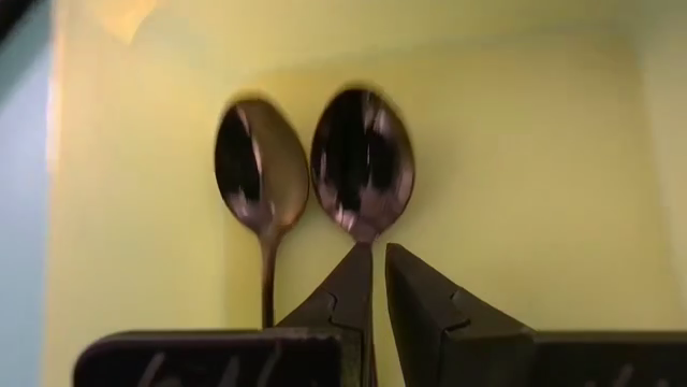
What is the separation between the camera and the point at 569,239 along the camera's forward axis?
0.128m

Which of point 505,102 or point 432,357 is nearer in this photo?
point 432,357

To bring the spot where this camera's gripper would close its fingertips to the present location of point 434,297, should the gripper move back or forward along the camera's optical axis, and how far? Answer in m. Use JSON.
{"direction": "back", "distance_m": 0.040}

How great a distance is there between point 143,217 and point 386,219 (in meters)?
0.115

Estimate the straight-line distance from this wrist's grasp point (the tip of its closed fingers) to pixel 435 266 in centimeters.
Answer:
3.5

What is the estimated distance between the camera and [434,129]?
140mm

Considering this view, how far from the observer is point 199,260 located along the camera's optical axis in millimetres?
153

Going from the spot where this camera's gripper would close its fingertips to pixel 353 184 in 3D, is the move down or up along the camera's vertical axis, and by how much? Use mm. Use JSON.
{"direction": "up", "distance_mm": 23}

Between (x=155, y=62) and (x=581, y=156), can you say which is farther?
(x=155, y=62)

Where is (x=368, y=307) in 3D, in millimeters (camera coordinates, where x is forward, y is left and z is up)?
(66, -4, -21)

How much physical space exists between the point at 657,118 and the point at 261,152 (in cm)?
14.7

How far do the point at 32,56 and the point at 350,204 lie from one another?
188mm

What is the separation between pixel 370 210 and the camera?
12.5 cm

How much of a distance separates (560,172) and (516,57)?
0.049 metres

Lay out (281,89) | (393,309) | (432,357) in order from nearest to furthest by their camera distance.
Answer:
(432,357) → (393,309) → (281,89)

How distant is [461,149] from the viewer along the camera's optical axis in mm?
137

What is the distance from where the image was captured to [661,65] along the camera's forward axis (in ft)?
0.423

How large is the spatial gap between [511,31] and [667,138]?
69 millimetres

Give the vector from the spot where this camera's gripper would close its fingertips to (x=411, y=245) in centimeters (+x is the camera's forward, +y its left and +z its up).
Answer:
(2.7, -1.5, 0.0)

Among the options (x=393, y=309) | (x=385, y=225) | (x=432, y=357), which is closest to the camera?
(x=432, y=357)

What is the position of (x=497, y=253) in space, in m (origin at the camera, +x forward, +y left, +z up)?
(0.131, -0.057, -0.021)

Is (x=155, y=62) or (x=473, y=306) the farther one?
(x=155, y=62)

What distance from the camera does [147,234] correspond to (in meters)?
0.160

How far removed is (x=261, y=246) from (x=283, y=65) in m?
0.081

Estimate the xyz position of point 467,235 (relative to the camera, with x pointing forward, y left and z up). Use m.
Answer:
(0.133, -0.046, -0.015)

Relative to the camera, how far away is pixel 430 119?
0.140 meters

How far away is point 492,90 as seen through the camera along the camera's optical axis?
138 mm
